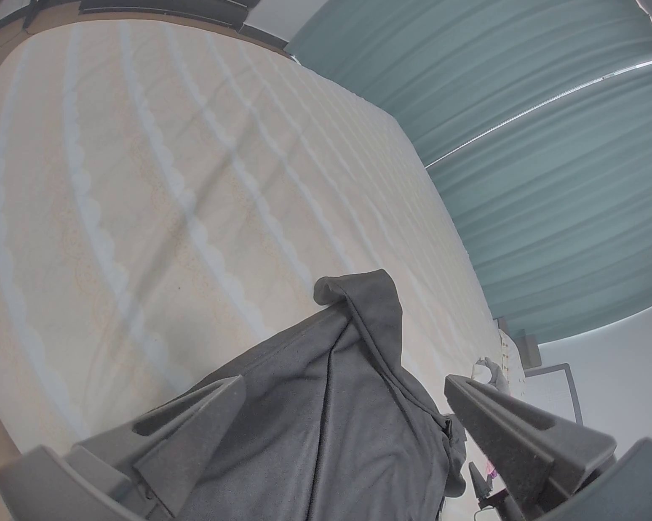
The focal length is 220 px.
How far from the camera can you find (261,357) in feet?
0.531

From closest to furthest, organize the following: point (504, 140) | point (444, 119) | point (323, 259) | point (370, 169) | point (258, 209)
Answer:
point (258, 209), point (323, 259), point (370, 169), point (504, 140), point (444, 119)

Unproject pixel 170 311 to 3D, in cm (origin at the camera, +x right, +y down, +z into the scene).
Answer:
(-11.2, 3.5, 13.5)

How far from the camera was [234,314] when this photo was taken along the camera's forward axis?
6.57 inches

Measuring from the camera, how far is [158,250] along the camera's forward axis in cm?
14.4

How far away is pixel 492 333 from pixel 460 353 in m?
0.738

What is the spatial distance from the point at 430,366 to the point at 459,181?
1.327m

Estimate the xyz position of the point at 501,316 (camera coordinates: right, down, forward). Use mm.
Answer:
(1392, 431, 1376)

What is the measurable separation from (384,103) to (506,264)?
56.63 inches

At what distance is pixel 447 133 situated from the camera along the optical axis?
46.00 inches

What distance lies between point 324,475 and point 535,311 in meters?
1.930

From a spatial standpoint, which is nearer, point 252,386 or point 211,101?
point 252,386

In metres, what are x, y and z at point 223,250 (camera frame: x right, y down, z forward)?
(-0.089, -0.009, 0.181)

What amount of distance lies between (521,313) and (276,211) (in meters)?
1.935

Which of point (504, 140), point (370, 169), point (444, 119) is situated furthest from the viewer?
point (444, 119)

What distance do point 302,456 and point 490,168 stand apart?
1.597 meters

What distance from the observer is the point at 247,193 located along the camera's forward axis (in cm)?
22.0

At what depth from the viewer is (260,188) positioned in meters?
0.233

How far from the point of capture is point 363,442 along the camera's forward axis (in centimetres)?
18.7

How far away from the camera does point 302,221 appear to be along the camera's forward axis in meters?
0.261

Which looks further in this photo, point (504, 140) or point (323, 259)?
point (504, 140)

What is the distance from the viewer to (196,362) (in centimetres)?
13.3

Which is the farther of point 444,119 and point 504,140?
point 444,119
